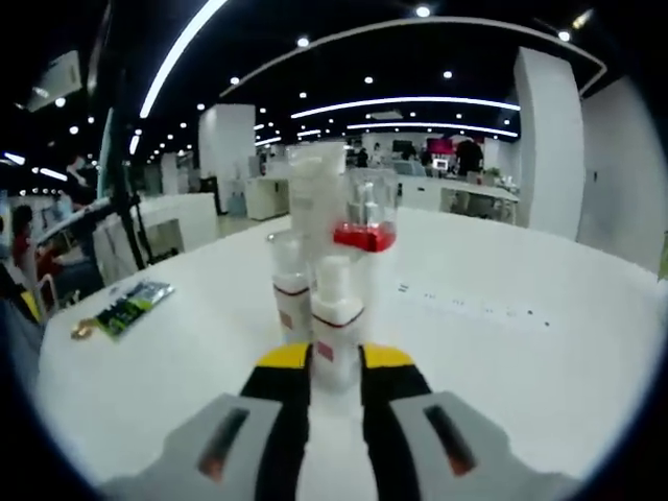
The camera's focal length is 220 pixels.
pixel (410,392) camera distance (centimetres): 7
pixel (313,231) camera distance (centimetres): 15
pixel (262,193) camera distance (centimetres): 343
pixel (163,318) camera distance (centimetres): 23
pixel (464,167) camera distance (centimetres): 323
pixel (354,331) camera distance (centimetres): 13
